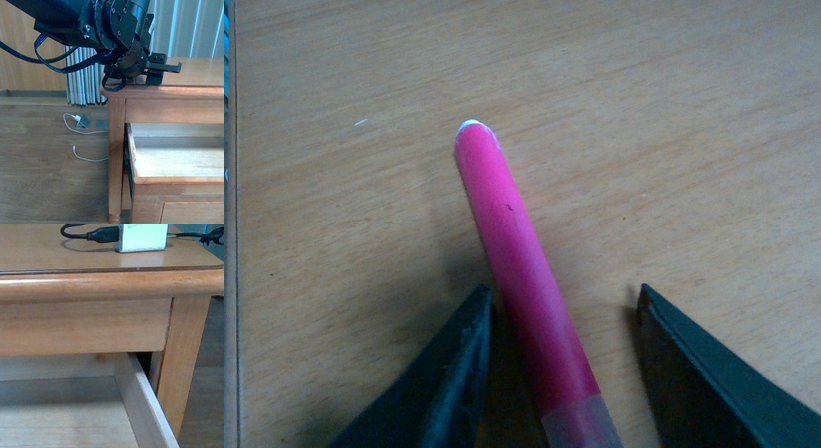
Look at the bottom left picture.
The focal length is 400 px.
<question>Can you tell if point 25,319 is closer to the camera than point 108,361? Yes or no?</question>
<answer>Yes</answer>
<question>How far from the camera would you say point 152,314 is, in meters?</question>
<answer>0.41 metres</answer>
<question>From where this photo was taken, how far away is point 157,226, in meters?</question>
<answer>0.43 metres</answer>
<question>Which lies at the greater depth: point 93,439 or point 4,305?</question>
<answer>Point 93,439</answer>
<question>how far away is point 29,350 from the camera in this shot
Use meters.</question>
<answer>0.40 metres</answer>
